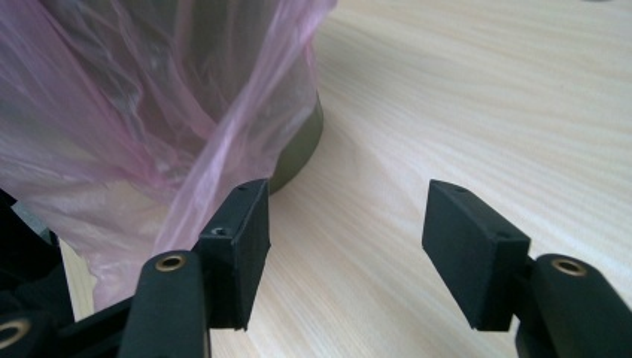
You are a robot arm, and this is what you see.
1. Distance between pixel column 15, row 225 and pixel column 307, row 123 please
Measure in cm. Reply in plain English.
From pixel column 15, row 225 to pixel column 307, row 123 it is 52.2 centimeters.
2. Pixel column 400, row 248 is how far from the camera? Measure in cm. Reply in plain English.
Along the camera's viewing axis, pixel column 400, row 248 is 20.8 centimeters out.
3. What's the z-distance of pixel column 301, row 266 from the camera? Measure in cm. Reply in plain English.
From the viewpoint of this photo, pixel column 301, row 266 is 22.1 centimeters away.
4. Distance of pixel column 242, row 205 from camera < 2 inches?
no
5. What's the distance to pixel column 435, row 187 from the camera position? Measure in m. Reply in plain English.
In camera coordinates, pixel column 435, row 187 has a depth of 0.095 meters.
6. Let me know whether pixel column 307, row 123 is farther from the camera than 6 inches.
yes
